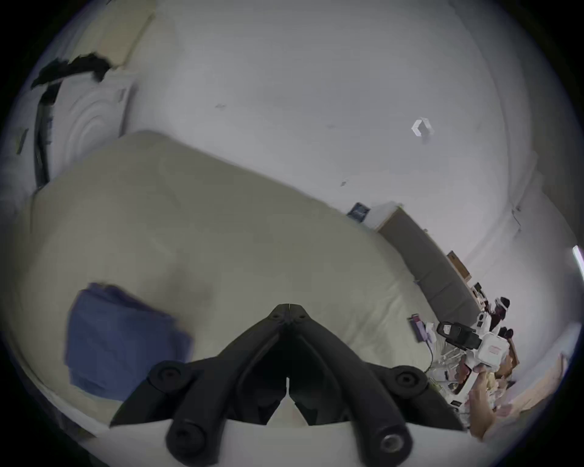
- How long would a straight line from pixel <205, 153> to pixel <246, 258> be in millimeters? Leave out the unit.
= 790
- Pixel <314, 244> or pixel <223, 286>, which one's closer?
= pixel <223, 286>
- pixel <173, 211> vs pixel <205, 153>, which is further away
= pixel <205, 153>
- For this image, determine the depth of pixel <285, 104>. Measure in millimeters. Leave out the unit.
= 735
